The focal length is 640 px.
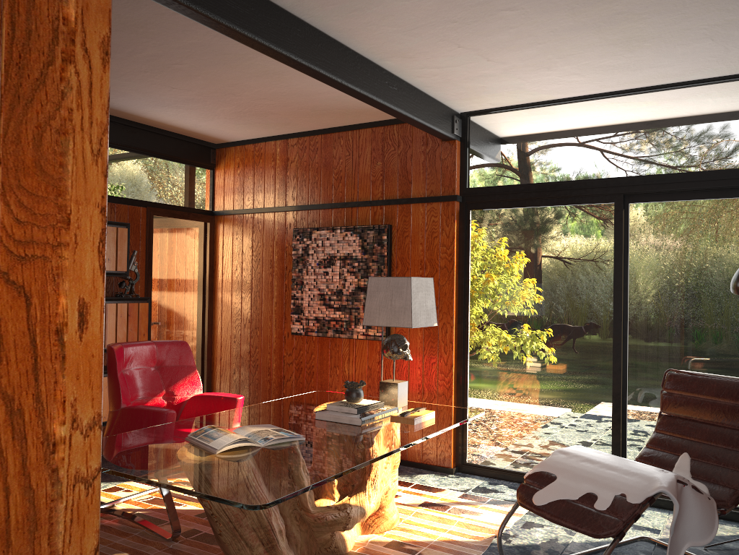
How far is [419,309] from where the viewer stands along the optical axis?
3.51 metres

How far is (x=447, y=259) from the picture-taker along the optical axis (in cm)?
458

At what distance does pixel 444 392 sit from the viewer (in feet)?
15.0

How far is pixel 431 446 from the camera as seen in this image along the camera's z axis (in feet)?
15.1

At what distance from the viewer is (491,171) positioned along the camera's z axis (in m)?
4.50

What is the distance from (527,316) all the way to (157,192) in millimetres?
3127

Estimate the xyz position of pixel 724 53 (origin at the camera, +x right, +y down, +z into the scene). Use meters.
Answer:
(1.89, -1.19, 3.40)

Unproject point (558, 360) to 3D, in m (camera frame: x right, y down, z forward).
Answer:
(1.25, 0.55, 4.23)

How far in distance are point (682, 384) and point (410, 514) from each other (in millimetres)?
1653

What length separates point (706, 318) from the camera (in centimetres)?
382

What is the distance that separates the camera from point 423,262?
4.68m

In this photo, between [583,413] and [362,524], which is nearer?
[362,524]

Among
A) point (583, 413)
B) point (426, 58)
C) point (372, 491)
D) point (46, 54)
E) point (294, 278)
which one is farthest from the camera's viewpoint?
point (294, 278)

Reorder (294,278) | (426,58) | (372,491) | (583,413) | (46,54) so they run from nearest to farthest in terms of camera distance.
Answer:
(46,54)
(372,491)
(426,58)
(583,413)
(294,278)

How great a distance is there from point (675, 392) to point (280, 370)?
10.1 feet

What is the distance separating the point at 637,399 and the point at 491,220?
1505 mm

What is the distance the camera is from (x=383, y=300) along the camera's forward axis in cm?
353

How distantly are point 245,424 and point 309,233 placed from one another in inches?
91.0

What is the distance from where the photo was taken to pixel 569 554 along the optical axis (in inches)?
125

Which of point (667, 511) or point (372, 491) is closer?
point (372, 491)

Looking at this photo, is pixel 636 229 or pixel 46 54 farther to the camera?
pixel 636 229

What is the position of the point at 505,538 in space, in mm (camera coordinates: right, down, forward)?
(717, 1371, 3373)

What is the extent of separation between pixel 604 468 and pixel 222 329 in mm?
3746
